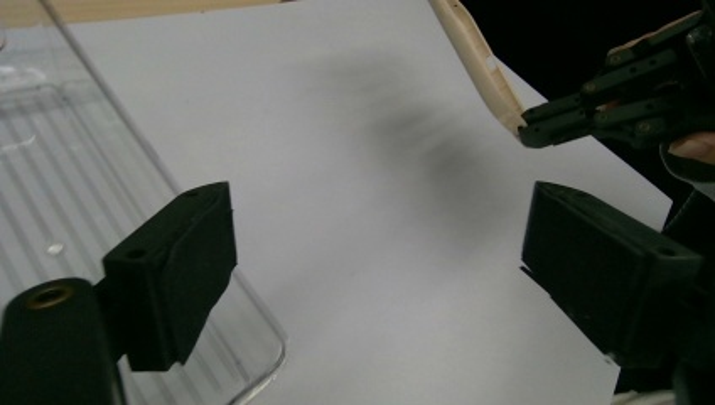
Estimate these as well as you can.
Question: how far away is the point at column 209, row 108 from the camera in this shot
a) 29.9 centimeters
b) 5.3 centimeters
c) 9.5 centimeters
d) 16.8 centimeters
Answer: a)

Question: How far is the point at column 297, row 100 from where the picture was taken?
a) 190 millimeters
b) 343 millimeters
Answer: b)

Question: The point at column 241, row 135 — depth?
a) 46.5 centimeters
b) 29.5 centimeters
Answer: b)

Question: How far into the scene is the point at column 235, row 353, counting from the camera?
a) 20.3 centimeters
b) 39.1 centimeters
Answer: a)

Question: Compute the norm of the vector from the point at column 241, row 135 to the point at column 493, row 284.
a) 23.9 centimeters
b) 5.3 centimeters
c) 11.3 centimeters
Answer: a)

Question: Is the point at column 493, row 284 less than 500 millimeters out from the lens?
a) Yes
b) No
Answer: a)

